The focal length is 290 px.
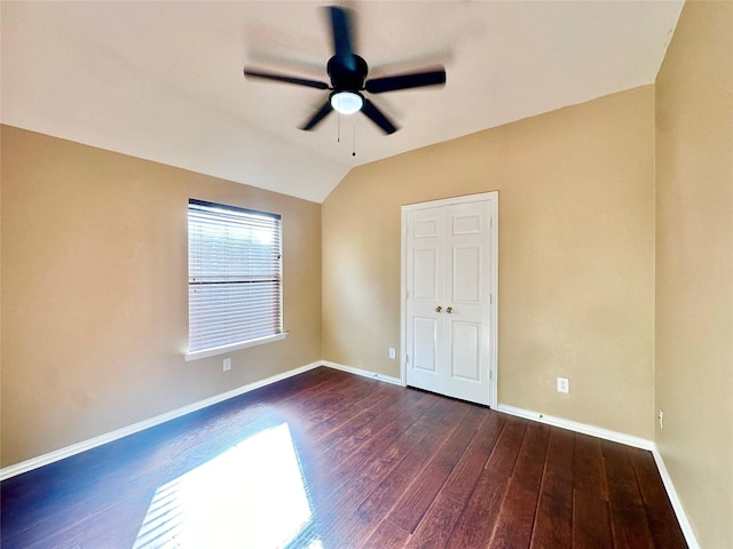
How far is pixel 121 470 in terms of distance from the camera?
6.57 ft

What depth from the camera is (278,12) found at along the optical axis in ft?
5.10

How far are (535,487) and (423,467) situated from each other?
704 millimetres

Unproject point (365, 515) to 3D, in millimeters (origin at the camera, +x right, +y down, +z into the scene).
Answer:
(-3, 1366, 1621)

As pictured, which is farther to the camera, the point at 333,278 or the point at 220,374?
the point at 333,278

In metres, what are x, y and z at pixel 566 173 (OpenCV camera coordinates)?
(1.74, -0.88, 2.49)

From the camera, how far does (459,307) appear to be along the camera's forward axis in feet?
10.1

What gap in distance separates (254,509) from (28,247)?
7.74 feet

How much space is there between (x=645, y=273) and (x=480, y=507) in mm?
2066

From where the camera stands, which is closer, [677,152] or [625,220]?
[677,152]

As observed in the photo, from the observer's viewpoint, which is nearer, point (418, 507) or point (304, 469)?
point (418, 507)

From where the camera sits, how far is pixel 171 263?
273cm

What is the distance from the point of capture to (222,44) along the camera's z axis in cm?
177

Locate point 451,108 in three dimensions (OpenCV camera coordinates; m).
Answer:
(0.74, -1.45, 2.49)

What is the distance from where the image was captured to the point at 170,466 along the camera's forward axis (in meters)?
2.05

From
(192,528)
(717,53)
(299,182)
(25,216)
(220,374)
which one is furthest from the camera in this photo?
(299,182)

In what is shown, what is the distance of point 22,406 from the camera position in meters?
2.00

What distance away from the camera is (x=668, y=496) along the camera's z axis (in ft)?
5.67

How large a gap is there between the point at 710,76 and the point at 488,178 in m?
1.64

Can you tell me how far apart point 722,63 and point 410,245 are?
2479mm

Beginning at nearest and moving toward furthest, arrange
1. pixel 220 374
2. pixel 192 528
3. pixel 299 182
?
pixel 192 528
pixel 220 374
pixel 299 182

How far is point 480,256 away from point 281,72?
2.35m

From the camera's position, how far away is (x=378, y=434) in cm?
245
